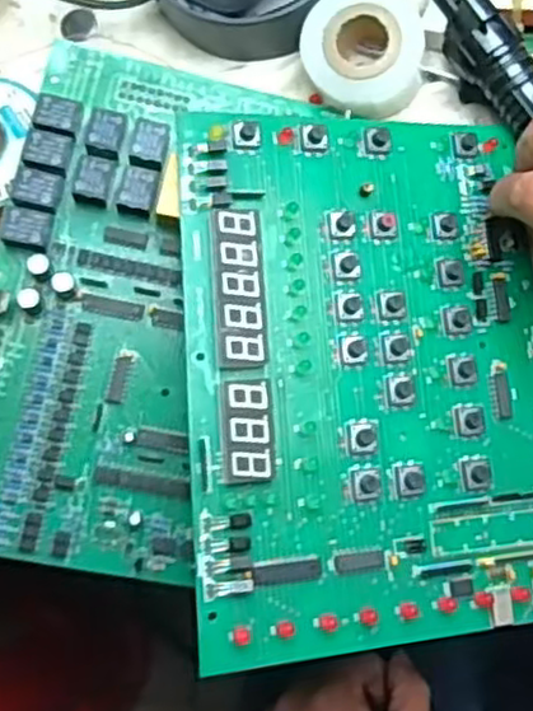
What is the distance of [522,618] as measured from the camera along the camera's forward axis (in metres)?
0.35

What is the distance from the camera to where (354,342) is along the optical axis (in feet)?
1.17

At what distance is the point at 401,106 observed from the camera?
0.41 metres

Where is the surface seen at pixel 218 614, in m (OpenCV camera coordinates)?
(-0.016, 0.092, 0.330)

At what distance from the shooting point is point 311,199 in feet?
1.19

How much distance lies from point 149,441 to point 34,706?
584 mm

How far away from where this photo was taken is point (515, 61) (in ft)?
1.22

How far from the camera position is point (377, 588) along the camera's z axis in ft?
1.13

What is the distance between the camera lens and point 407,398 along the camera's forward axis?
1.176 feet

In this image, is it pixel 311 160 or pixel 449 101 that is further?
pixel 449 101

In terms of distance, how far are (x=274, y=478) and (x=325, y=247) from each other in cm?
9.7

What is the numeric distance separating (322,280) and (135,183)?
0.317 feet

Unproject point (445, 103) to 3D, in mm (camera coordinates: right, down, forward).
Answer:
(91, -128, 414)

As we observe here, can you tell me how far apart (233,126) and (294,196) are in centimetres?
3.9

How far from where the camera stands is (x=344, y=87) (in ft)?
1.31

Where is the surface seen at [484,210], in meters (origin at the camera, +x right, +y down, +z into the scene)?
(0.100, -0.067, 0.378)

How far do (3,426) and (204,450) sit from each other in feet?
0.32

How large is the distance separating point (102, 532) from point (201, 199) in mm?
148

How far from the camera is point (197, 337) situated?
13.54 inches

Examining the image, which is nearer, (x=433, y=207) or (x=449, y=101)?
(x=433, y=207)
